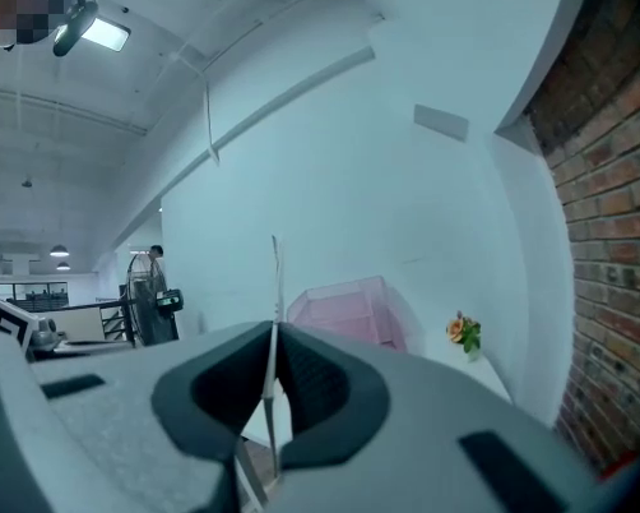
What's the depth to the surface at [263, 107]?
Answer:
Approx. 92.3cm.
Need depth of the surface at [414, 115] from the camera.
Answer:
Approx. 64.9cm.
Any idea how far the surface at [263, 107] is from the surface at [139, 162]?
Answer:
Approx. 221.4cm.
